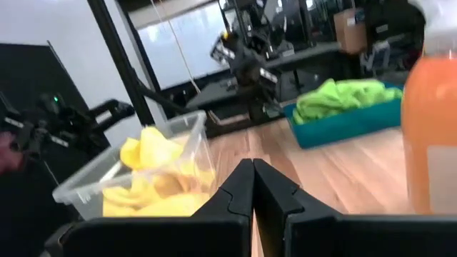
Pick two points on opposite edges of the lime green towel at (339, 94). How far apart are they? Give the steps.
True size ≈ 20.6 cm
Edge pixels: (296, 106), (383, 84)
Apparent size = √((383 − 296)² + (106 − 84)²) = 90 px
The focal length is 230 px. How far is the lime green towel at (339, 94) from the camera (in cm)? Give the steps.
Distance = focal length × true size ÷ apparent size = 230 × 20.6 ÷ 90 = 52.6 cm
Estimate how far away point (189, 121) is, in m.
0.506
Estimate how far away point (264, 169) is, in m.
0.092
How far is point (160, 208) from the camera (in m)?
0.324
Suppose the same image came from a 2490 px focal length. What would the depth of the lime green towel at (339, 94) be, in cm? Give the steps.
Distance = focal length × true size ÷ apparent size = 2490 × 20.6 ÷ 90 = 569.9 cm
